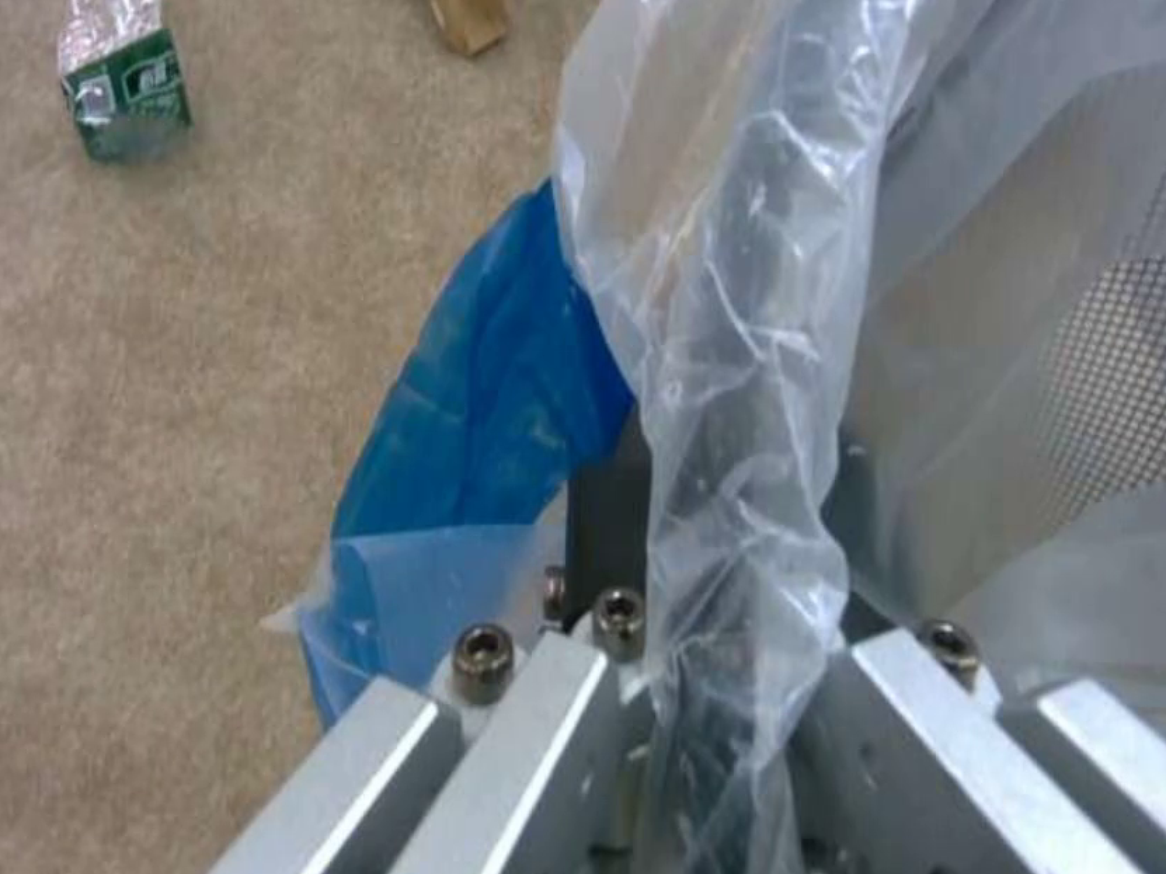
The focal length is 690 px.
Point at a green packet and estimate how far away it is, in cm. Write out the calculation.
Location: (129, 97)
Edges: (77, 126), (181, 81)
Apparent span = sqrt((181 - 77)**2 + (126 - 81)**2) = 113 px
True span ~ 7.8 cm
Depth = focal length * true span / apparent span = 690 * 7.8 / 113 = 47.6 cm
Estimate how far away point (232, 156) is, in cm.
53.7
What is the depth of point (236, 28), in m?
0.58
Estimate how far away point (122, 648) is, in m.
0.41
